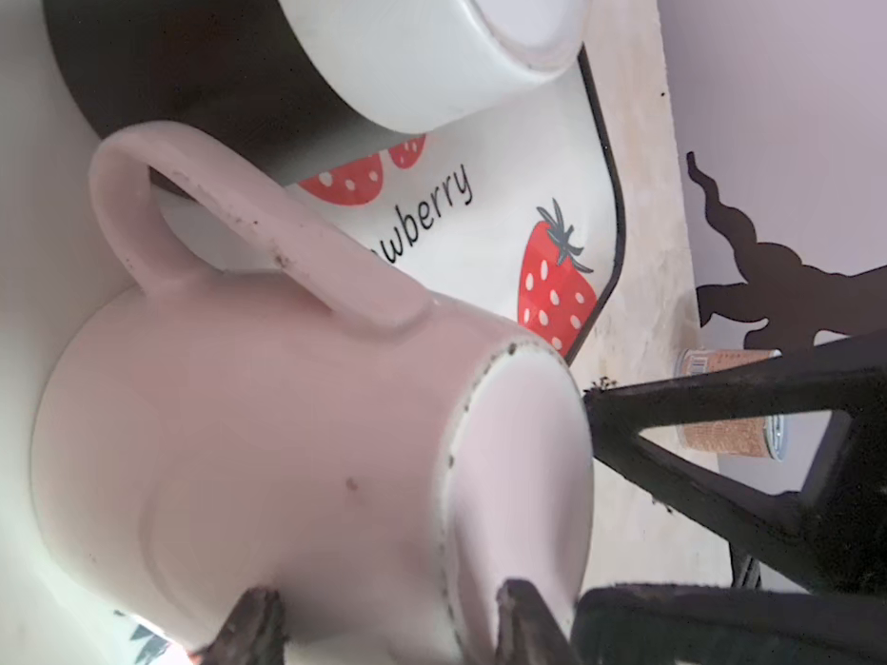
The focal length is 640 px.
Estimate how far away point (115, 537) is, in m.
0.123
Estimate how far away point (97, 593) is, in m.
0.144
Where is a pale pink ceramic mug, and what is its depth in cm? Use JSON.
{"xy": [305, 430], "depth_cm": 10.0}
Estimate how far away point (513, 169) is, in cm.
31.4
